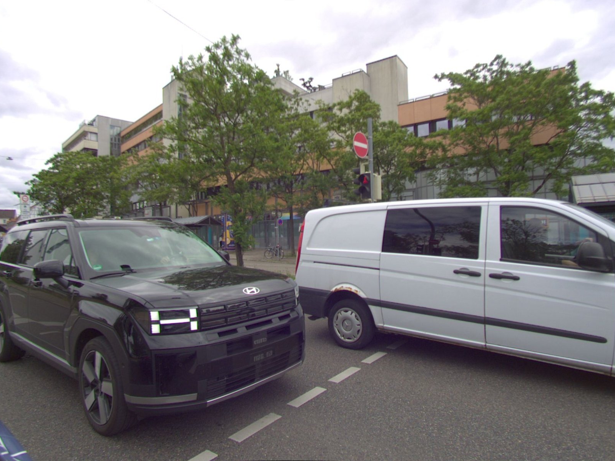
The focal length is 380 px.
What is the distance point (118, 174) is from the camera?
45646mm

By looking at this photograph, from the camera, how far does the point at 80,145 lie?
241ft

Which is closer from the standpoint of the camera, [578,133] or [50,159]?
[578,133]

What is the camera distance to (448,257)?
14.2ft

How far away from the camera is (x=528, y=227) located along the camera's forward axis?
3922mm

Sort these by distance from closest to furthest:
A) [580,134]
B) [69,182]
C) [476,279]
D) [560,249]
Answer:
[560,249] → [476,279] → [580,134] → [69,182]

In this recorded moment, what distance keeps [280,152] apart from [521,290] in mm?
8884

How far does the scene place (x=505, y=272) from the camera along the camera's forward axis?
3.94 metres

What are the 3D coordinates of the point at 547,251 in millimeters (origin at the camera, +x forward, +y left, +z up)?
(3770, -2299, -194)

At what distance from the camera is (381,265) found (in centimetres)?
469

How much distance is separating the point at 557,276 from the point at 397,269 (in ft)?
5.13

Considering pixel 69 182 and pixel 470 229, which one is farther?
pixel 69 182

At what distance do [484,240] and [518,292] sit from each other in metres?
1.66

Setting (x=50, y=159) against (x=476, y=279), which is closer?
(x=476, y=279)

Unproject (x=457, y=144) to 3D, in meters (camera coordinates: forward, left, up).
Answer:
(31.01, -11.87, 6.66)

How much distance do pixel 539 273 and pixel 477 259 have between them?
112cm

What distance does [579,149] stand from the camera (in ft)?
80.9

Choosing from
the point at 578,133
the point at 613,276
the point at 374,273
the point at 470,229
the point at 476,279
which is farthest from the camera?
the point at 578,133

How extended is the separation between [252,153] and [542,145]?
24.1m

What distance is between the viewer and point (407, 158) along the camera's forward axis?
2478 centimetres

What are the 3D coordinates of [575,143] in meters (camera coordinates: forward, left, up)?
(24.65, -16.74, 5.26)

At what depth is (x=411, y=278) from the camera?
4.46 m

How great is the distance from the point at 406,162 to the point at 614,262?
21.3m
